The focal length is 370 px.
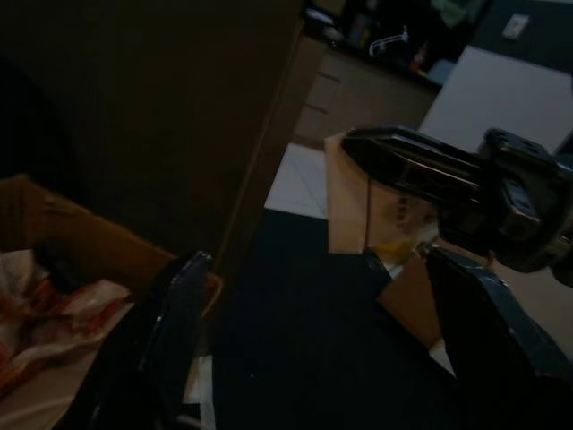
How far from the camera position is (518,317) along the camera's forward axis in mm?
74

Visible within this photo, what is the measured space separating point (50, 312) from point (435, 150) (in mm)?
441

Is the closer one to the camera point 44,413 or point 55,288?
point 44,413

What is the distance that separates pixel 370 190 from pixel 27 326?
43.2 centimetres

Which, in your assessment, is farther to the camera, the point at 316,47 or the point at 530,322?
the point at 316,47

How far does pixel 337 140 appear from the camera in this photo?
7.64 inches

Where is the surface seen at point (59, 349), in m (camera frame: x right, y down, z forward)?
(-0.235, 0.139, 0.366)

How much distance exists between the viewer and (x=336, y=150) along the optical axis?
0.20 m

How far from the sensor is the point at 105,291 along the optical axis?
437mm

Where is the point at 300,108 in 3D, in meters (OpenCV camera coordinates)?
(0.016, -0.182, 0.636)

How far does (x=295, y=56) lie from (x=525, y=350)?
0.59 m

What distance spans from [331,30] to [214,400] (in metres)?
0.85

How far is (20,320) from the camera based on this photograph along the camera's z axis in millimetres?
418

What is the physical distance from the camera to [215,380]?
92.8 centimetres

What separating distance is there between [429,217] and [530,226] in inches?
2.18

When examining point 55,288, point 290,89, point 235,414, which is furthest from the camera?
point 235,414

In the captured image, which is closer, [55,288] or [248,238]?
[55,288]

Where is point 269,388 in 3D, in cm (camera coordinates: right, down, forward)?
(-5.7, 46.6, 96.6)

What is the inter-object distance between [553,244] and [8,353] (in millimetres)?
491

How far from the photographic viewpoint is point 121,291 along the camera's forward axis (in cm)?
44.6

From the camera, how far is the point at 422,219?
7.96 inches

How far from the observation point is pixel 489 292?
0.261 ft

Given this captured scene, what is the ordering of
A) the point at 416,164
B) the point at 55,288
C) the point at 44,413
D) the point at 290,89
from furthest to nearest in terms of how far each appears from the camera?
the point at 290,89 > the point at 55,288 > the point at 44,413 > the point at 416,164
